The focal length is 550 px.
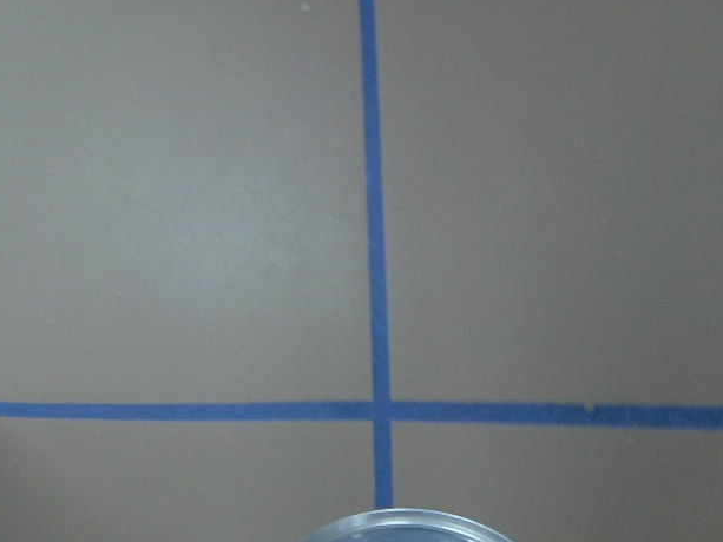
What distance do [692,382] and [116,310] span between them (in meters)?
0.336

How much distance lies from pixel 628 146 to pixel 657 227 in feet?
0.141

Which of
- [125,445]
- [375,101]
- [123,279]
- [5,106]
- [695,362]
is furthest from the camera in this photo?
[5,106]

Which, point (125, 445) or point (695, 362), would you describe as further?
point (125, 445)

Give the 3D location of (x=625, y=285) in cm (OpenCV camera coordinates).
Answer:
(12.5, 0.7, 25.7)

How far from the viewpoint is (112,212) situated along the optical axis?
1.261ft

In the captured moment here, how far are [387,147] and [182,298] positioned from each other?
0.160 metres

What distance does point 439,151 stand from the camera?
0.991 ft

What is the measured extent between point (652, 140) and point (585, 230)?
0.053 m

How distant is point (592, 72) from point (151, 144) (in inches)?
11.16

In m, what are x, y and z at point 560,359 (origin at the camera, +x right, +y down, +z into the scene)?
(0.096, 0.043, 0.262)

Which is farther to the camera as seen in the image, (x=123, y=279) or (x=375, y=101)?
(x=123, y=279)

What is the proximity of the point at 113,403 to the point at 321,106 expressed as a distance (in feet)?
0.759

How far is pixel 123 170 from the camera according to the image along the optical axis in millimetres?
388

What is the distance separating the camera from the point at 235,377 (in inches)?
12.82

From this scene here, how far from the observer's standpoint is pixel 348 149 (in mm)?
323

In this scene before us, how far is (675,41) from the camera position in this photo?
26.6 cm

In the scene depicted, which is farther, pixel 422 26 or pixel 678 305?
pixel 422 26

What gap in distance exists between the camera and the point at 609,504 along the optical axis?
0.244 meters

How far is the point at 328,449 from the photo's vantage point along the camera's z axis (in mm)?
297

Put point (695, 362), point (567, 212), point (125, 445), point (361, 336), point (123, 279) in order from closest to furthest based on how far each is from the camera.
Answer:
point (695, 362)
point (567, 212)
point (361, 336)
point (125, 445)
point (123, 279)

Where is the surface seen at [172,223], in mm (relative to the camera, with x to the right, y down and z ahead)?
(-124, -31, 362)

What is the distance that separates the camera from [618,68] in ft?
0.900
